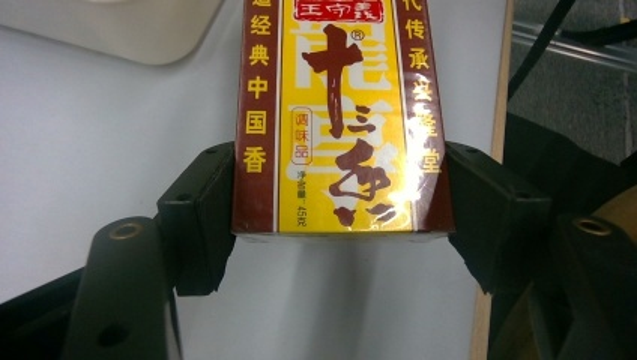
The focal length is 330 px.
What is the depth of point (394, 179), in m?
0.081
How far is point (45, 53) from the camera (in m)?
0.175
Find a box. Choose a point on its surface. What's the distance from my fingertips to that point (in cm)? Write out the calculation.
Where the fingertips would meet: pixel (332, 165), depth ≈ 10.8 cm
Box: pixel (341, 167), depth ≈ 8.1 cm
Forward = object depth - fingertip depth = 8.1 - 10.8 = -2.7 cm
Right of the fingertips ≈ 0.1 cm
Down from the fingertips ≈ 0.1 cm
Straight-line distance = sqrt(forward^2 + right^2 + down^2) = sqrt((-2.7)^2 + 0.1^2 + 0.1^2) = 2.7 cm
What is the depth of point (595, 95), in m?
1.032
